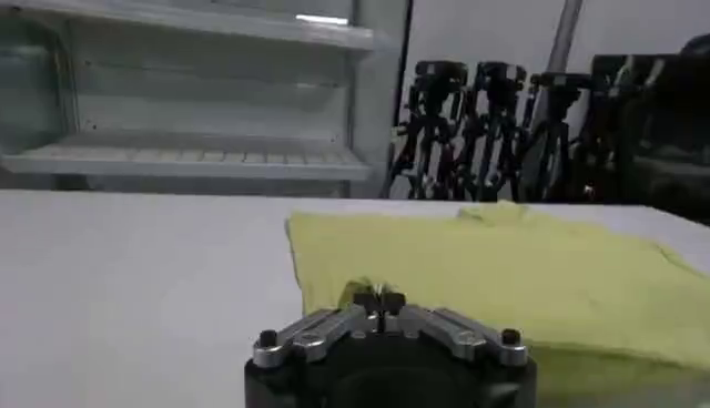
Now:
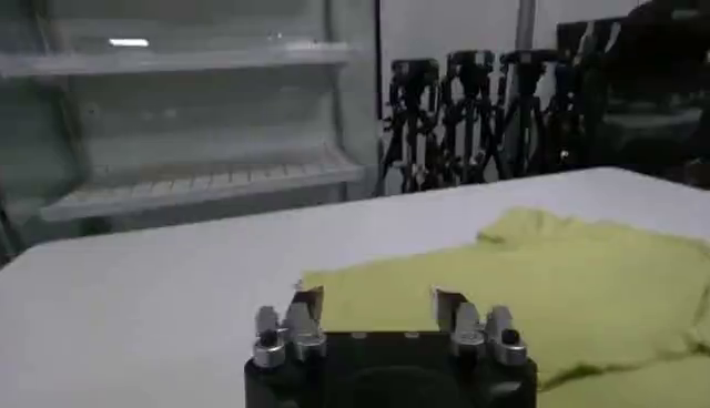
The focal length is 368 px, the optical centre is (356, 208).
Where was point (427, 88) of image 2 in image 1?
[451, 95]
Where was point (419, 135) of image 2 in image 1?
[436, 144]
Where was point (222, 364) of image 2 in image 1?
[118, 389]
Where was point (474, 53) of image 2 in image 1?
[506, 67]
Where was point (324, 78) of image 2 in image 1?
[343, 68]
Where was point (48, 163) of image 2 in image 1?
[26, 109]
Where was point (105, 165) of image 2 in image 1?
[93, 123]
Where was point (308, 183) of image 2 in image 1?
[308, 175]
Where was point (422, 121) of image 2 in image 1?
[440, 129]
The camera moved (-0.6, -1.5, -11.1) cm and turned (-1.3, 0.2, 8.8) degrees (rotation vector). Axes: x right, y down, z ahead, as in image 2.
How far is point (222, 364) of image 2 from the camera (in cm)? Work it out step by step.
Match in image 1: (118, 389)
Lens distortion: small
Corrected for the turn = (118, 389) rotated by (1.3, -0.2, -8.8) degrees = (149, 413)
Disparity in x = 149 - 222 = -73 px
Pixels from centre = 149 - 356 = -207 px
Depth = (focal length * move right - pixels from centre * move ahead) / disparity = (368 * (-0.6) - (-207) * (-11.1)) / (-73) = (-220.8 - 2297.7) / (-73) = -2518.5 / (-73) = 34.5 cm
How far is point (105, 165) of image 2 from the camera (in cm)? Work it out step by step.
Match in image 1: (93, 123)
Lens distortion: small
Corrected for the turn = (93, 123) rotated by (1.3, -0.2, -8.8) degrees = (79, 156)
Disparity in x = 79 - 105 = -26 px
Pixels from centre = 79 - 356 = -277 px
Depth = (focal length * move right - pixels from centre * move ahead) / disparity = (368 * (-0.6) - (-277) * (-11.1)) / (-26) = (-220.8 - 3074.7) / (-26) = -3295.5 / (-26) = 126.8 cm
